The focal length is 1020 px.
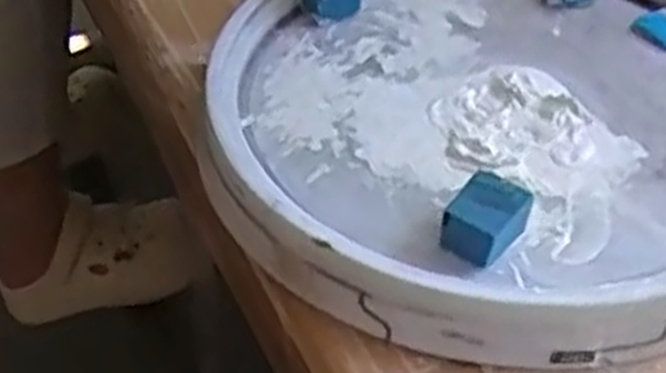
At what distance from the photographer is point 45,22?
103.2cm

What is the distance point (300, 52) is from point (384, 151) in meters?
0.093

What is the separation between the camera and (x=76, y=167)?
1.260m

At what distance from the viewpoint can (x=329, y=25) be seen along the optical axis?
59.7 centimetres

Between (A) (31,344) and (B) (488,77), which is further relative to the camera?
(A) (31,344)

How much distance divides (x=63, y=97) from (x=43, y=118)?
0.122 feet

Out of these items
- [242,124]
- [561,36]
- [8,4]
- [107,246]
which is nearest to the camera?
[242,124]

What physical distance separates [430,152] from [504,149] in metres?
0.037

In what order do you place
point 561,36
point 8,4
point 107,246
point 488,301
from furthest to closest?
point 107,246 → point 8,4 → point 561,36 → point 488,301

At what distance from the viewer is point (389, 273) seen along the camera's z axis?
0.444 metres

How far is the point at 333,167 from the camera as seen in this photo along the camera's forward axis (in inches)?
20.11

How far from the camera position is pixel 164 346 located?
3.812 ft

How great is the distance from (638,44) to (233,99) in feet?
0.725

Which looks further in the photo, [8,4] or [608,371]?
[8,4]

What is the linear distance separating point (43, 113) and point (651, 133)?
83.9 centimetres

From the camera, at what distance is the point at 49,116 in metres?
1.222

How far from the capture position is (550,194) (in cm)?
50.7

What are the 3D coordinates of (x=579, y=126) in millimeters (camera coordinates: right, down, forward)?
(120, -29, 543)

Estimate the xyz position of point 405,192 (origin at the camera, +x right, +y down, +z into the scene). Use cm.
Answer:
(3.3, 0.3, 50.0)

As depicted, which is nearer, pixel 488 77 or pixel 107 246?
pixel 488 77

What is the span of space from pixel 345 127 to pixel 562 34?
147mm

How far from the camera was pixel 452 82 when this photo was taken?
0.566 m

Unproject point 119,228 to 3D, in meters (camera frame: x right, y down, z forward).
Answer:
(-0.236, 0.046, 1.107)
